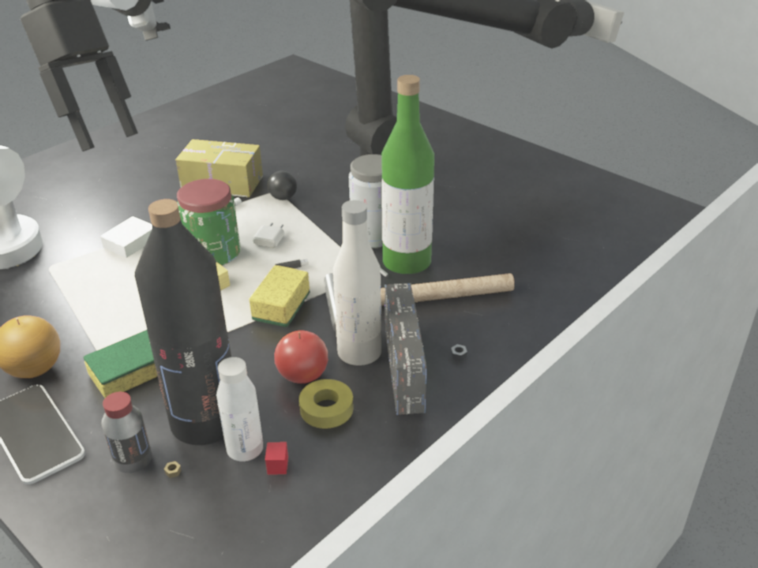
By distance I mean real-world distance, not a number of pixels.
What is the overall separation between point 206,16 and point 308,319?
149.82 inches

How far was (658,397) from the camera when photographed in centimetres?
119.8

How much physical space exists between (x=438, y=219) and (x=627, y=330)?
501mm

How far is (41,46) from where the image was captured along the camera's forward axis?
0.942m

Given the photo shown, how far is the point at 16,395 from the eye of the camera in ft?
3.494

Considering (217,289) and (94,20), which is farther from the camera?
(94,20)

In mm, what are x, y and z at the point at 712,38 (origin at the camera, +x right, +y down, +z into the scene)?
(1425, -1050, 3542)

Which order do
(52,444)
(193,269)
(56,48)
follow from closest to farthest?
(193,269) → (56,48) → (52,444)

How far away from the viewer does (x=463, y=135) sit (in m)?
1.648

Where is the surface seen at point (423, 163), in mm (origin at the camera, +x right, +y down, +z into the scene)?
(63, -170, 1171)

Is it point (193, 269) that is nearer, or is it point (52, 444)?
point (193, 269)

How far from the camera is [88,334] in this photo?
1171mm

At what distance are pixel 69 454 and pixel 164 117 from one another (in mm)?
927

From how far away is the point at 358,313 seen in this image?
1.061 meters

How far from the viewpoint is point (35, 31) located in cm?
93.8

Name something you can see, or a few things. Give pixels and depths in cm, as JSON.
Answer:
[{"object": "bottle", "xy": [238, 411], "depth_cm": 93.4}]

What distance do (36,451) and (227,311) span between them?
33.0 cm

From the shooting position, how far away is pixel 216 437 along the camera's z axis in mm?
1004
